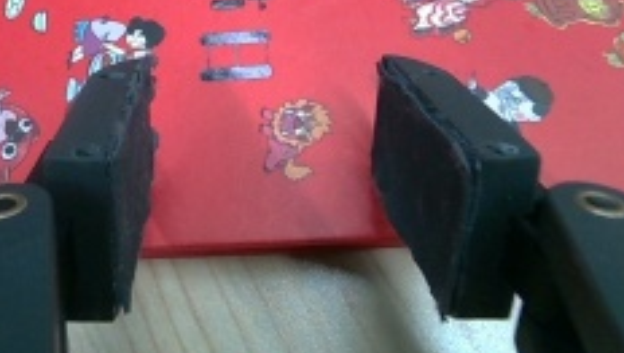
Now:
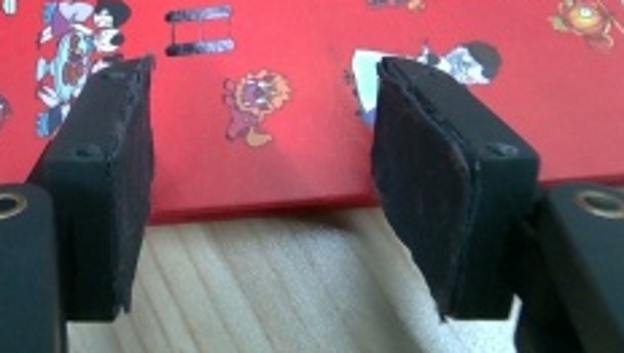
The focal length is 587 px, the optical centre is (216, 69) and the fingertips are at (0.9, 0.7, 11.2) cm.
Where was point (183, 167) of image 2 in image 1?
[217, 197]
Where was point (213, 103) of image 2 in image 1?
[250, 132]
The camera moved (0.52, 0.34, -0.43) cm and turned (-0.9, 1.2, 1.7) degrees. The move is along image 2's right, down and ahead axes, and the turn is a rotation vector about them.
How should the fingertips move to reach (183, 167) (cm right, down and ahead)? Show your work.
Same point in image 1: (217, 197)
Lens distortion: small
Corrected for the turn = (217, 197) rotated by (0.9, -1.2, -1.7) degrees = (208, 187)
Parallax in x = 208 - 183 = 25 px
Pixels from centre = 208 - 216 = -8 px
Depth = (focal length * move right - pixels from centre * move ahead) / parallax = (587 * 0.52 - (-8) * (-0.43)) / 25 = (305.24 - 3.44) / 25 = 301.8 / 25 = 12.1 cm
Right of the camera = (x - centre x) * depth / focal length = (183 - 216) * 12.1 / 587 = -0.7 cm
Down from the camera = (y - centre y) * depth / focal length = (167 - 69) * 12.1 / 587 = 2.0 cm
Offset = (right, down, depth) - fingertips = (-0.7, 2.0, 12.1) - (0.9, 0.7, 11.2) = (-1.6, 1.3, 0.9) cm
Would closing now pinch that exact spot? maybe
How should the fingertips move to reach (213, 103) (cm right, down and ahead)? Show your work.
Same point in image 1: (250, 132)
Lens distortion: small
Corrected for the turn = (250, 132) rotated by (0.9, -1.2, -1.7) degrees = (239, 122)
Parallax in x = 239 - 213 = 26 px
Pixels from centre = 239 - 216 = 23 px
Depth = (focal length * move right - pixels from centre * move ahead) / parallax = (587 * 0.52 - 23 * (-0.43)) / 26 = (305.24 - (-9.89)) / 26 = 315.13 / 26 = 12.1 cm
Right of the camera = (x - centre x) * depth / focal length = (213 - 216) * 12.1 / 587 = -0.1 cm
Down from the camera = (y - centre y) * depth / focal length = (103 - 69) * 12.1 / 587 = 0.7 cm
Offset = (right, down, depth) - fingertips = (-0.1, 0.7, 12.1) - (0.9, 0.7, 11.2) = (-1.0, 0.0, 0.9) cm
Would closing now pinch that exact spot? maybe
